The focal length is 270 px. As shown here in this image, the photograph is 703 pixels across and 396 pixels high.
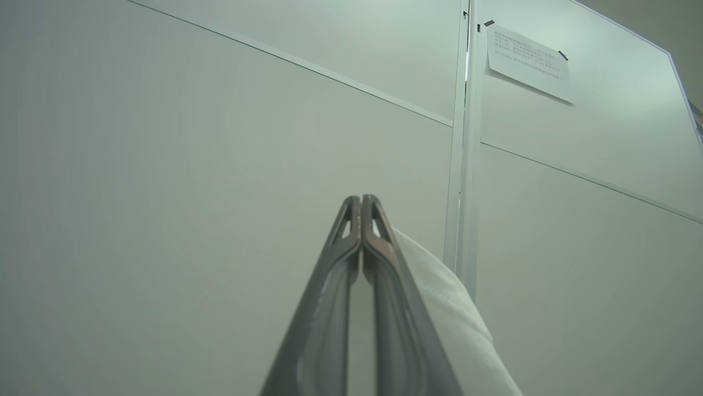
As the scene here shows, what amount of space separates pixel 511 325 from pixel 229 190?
1.819 ft

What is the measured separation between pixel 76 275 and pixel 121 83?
27.9cm

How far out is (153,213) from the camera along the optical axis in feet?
1.217

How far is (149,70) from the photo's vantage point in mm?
405

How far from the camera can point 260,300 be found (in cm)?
39.5

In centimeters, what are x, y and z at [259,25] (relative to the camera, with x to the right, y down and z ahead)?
(-16.1, -29.1, 46.7)

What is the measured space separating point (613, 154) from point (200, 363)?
1.011m

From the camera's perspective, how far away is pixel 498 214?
0.538 meters

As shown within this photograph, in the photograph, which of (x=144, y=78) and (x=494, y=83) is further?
(x=494, y=83)

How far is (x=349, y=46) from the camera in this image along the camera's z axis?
50.8 centimetres

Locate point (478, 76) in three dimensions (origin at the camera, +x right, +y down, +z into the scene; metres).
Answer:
(0.295, -0.263, 0.615)

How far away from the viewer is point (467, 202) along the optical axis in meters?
0.523

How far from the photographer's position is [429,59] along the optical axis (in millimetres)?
570

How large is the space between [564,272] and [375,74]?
0.567m

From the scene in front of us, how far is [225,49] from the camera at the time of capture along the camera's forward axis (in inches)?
17.45

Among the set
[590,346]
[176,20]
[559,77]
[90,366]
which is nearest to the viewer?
[90,366]

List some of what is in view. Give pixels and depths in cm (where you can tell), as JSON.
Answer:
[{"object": "garment", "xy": [451, 308]}, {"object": "paper note", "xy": [526, 63], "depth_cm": 67.5}]
